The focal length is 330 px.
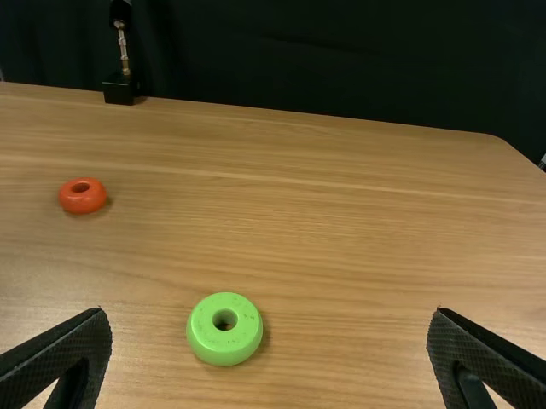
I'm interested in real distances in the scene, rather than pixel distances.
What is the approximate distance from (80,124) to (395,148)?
480 millimetres

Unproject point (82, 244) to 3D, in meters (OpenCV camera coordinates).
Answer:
(-0.167, 0.035, 0.296)

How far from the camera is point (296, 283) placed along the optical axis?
0.946 feet

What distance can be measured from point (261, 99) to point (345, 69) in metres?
0.161

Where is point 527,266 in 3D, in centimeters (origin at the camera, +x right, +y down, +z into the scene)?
(27.0, 6.3, 34.0)

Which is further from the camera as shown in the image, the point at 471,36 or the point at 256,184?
the point at 471,36

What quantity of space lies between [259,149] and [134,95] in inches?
9.99

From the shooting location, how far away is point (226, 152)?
0.459 m

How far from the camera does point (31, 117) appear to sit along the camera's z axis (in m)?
0.478

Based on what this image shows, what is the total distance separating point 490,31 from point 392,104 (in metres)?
0.188

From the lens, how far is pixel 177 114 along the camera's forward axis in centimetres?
54.0

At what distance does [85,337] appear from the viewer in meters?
0.084

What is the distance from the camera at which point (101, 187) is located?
1.103 feet

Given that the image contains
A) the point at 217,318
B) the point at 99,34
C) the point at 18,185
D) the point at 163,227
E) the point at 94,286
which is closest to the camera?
the point at 217,318

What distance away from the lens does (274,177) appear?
1.382ft

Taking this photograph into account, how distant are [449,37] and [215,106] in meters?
0.417

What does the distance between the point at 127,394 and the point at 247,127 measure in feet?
1.350

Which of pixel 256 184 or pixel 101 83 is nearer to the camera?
pixel 256 184

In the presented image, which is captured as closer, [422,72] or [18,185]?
[18,185]

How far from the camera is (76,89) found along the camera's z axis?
582mm

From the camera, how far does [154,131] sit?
19.06 inches

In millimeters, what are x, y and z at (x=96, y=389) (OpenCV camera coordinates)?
(-47, 50, 89)

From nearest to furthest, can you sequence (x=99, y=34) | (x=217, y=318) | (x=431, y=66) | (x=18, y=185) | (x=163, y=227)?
(x=217, y=318) < (x=163, y=227) < (x=18, y=185) < (x=99, y=34) < (x=431, y=66)
